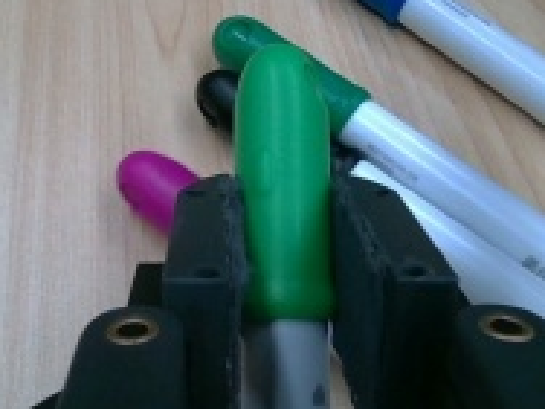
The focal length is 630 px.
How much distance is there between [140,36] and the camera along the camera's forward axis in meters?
0.18

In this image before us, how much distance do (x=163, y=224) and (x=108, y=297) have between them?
0.02 metres

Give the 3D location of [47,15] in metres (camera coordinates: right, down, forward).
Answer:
(-0.068, -0.057, 0.185)

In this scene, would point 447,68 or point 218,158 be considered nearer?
point 218,158

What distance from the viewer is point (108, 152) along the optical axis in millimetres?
164

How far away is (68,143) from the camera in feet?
0.54

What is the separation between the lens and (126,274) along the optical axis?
0.486 ft

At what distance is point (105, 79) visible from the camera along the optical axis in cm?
17.5

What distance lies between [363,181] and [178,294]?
0.136 ft

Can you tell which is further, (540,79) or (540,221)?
(540,79)

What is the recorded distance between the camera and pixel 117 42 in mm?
183

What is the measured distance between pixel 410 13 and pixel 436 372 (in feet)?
0.45

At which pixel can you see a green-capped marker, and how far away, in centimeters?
(282, 126), 10.7 centimeters

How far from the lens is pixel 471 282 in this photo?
0.460 feet

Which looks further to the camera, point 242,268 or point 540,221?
point 540,221

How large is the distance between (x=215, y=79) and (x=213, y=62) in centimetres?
2.0

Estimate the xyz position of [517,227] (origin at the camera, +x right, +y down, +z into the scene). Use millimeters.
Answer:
(57, 5, 151)

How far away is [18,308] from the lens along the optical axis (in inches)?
5.55
